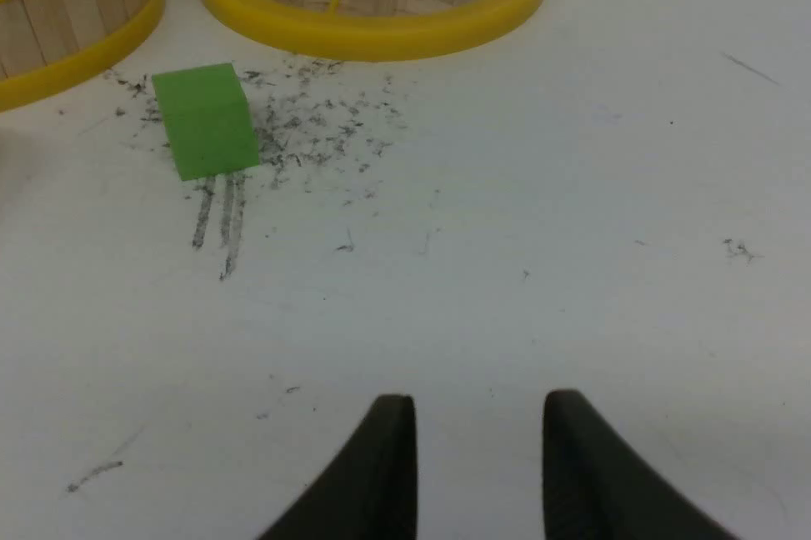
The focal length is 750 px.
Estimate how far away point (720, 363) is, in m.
0.261
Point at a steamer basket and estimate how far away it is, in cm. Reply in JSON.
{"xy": [18, 26], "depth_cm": 34.9}
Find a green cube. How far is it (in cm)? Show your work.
Pixel: (203, 107)
Endpoints: (193, 68), (221, 174)
Apparent span = sqrt((221 - 193)**2 + (174 - 68)**2) = 110 px
Real span ~ 4.6 cm
Distance = focal length * real span / apparent span = 750 * 4.6 / 110 = 31.4 cm
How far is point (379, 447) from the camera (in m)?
0.096
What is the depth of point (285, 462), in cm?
23.1
